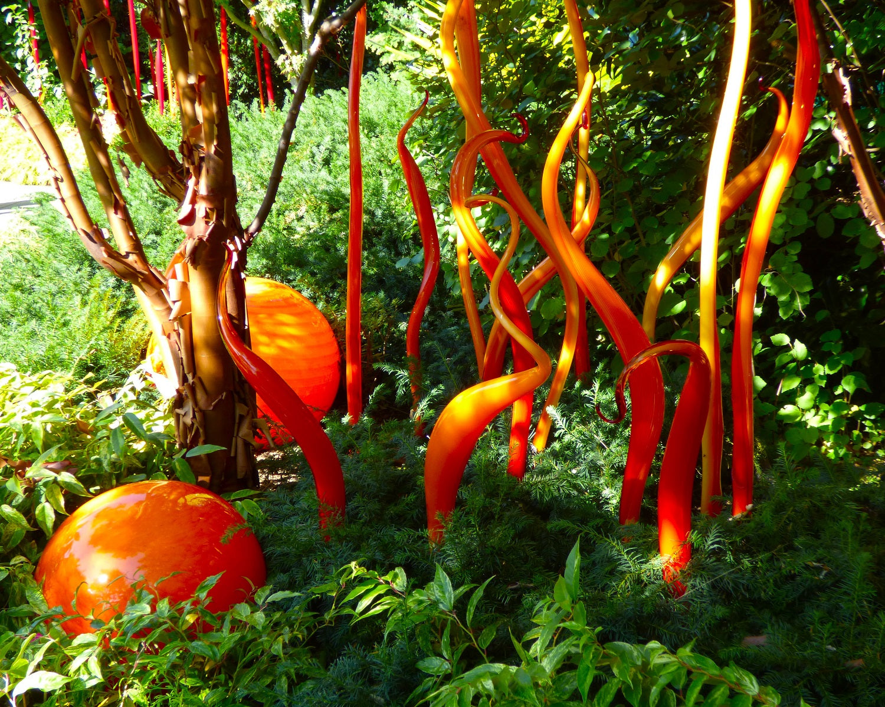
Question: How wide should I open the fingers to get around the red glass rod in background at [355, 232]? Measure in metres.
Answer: About 0.06 m.

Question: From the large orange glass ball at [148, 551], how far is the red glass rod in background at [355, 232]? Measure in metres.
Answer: About 1.40 m.

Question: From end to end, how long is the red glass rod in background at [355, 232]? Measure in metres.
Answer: About 1.56 m.

